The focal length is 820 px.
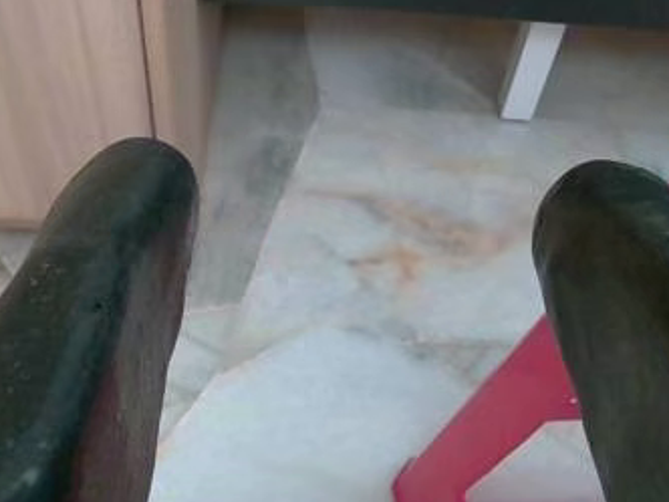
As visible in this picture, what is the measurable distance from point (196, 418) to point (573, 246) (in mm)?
667

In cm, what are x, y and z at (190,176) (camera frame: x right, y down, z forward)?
(-1.8, -0.9, 10.3)

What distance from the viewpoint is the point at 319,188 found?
0.895 metres

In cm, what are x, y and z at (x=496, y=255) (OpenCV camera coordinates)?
(16.9, 0.3, 86.5)

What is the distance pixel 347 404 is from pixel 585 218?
674mm

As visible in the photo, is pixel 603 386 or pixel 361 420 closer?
pixel 603 386

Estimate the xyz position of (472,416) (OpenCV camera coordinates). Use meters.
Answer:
(0.090, 0.108, 0.554)

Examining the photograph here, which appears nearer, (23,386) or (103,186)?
(23,386)

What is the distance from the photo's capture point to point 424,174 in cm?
92.2

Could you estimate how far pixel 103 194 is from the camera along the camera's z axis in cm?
8.6

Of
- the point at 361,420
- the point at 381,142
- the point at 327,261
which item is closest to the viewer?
the point at 361,420

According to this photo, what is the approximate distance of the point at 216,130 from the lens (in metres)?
0.935

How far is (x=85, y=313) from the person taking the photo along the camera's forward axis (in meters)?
0.066

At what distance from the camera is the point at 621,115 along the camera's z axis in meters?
1.011

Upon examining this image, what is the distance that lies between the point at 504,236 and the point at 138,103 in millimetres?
439

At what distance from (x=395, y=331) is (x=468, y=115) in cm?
32.3

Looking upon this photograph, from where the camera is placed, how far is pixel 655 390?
0.075 m

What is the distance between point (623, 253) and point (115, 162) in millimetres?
57

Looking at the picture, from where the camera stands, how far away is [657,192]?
0.091 metres

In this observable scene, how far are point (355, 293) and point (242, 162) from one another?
20.7 cm

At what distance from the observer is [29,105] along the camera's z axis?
2.005 ft

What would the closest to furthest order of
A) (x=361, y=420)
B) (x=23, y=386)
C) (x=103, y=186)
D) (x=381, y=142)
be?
(x=23, y=386)
(x=103, y=186)
(x=361, y=420)
(x=381, y=142)
